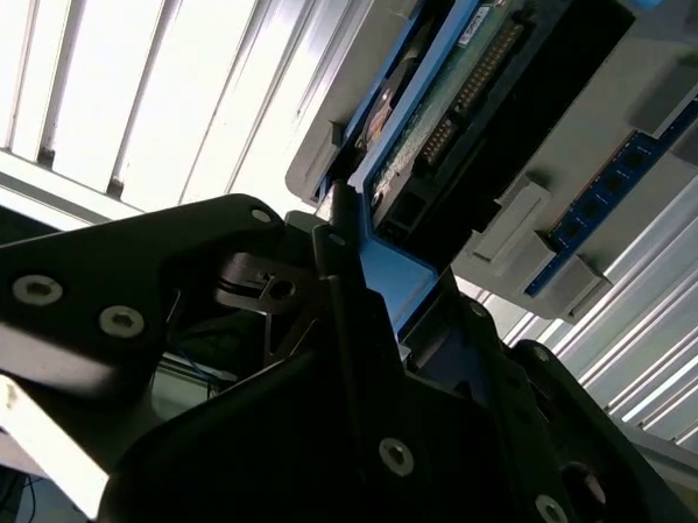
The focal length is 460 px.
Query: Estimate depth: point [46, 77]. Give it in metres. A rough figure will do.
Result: The depth is 0.24 metres.
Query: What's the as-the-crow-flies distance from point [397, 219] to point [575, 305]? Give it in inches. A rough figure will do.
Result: Roughly 8 inches in a straight line.
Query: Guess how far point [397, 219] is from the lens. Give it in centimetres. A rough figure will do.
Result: Roughly 12 centimetres from the viewpoint.
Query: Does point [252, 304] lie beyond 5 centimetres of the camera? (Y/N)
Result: Y
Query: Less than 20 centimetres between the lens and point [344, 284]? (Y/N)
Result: Y
